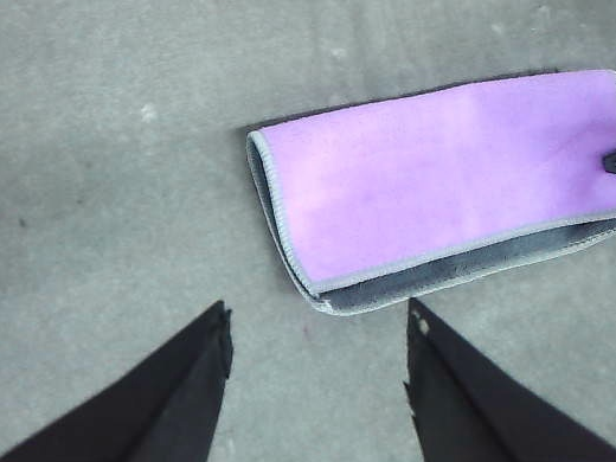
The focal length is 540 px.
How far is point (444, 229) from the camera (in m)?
0.338
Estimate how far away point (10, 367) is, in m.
0.261
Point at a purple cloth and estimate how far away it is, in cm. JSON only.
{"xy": [387, 183], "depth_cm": 33.0}
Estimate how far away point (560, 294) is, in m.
0.367
